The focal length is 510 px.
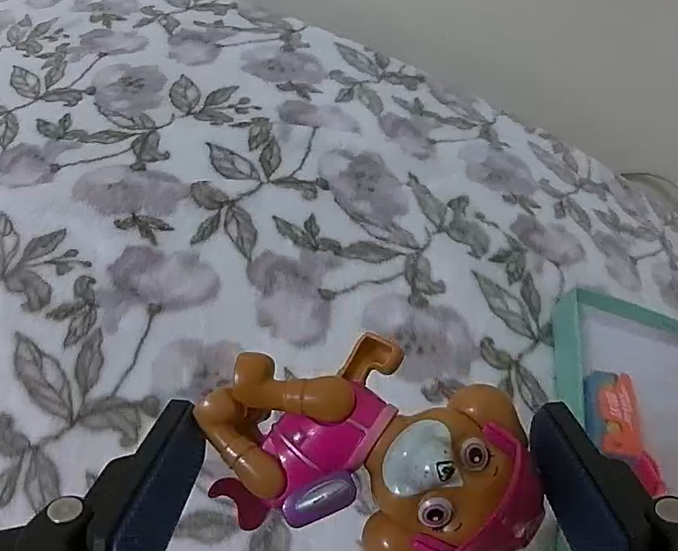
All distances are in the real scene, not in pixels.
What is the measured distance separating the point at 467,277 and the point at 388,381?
105 millimetres

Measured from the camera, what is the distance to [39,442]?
8.46 inches

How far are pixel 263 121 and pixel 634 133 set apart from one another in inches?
15.69

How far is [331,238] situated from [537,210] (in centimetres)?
19.2

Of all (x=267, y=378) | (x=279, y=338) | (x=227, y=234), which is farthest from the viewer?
(x=227, y=234)

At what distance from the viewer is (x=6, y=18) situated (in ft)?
1.322

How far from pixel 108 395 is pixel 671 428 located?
38.2cm

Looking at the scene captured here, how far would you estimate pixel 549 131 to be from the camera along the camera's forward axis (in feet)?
1.671

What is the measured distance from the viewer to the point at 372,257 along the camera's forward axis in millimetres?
336

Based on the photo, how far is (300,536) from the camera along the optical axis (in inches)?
8.87

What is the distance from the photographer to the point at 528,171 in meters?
0.438

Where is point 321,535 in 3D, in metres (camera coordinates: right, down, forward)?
(-0.010, 0.129, 0.228)

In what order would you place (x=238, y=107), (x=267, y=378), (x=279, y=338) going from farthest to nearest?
(x=238, y=107) > (x=279, y=338) > (x=267, y=378)

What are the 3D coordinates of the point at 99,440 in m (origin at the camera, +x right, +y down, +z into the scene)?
(-0.122, 0.083, 0.226)

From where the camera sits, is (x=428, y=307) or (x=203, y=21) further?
(x=203, y=21)

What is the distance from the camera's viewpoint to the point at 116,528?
6.9 centimetres

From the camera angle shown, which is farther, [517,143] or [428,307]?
[517,143]

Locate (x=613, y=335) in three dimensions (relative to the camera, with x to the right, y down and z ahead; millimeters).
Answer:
(210, 47, 346)

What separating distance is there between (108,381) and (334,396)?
0.618ft

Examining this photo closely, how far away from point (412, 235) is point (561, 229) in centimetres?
14.7

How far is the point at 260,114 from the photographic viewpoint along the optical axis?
1.291 feet

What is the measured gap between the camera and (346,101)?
0.430 meters

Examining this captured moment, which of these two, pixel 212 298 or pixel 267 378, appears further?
pixel 212 298
